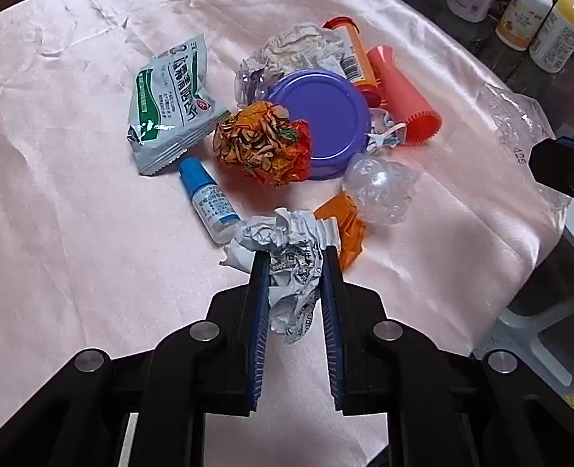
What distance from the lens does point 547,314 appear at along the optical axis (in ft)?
1.841

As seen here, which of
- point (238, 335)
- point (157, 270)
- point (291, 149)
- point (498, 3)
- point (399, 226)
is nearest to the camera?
point (238, 335)

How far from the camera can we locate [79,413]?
5.7 centimetres

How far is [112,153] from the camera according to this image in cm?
23.8

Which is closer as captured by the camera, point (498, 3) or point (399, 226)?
point (399, 226)

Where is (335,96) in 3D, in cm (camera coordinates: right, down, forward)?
(3.2, -9.1, 23.9)

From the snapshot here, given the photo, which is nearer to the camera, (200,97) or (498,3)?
(200,97)

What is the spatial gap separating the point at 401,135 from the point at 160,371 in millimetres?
233

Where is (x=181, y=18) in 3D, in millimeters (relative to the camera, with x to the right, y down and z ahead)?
(-104, -202, 309)

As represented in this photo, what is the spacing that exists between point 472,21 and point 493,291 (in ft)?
1.210

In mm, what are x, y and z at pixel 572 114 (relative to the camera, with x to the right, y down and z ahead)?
(361, -131, 357)

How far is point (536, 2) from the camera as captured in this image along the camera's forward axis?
1.050 feet

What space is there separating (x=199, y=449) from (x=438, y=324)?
19.6 cm

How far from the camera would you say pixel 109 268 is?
8.09 inches

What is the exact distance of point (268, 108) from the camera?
0.197 meters

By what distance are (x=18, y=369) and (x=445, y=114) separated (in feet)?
1.216

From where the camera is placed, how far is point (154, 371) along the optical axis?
0.069m

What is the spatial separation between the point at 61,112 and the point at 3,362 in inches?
7.45

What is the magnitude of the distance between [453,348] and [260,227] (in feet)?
0.535

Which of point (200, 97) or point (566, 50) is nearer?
point (200, 97)

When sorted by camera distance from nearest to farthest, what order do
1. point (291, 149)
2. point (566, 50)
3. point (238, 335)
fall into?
point (238, 335) < point (291, 149) < point (566, 50)

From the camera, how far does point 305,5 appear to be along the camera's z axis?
34.1 centimetres

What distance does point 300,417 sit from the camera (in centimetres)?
18.6
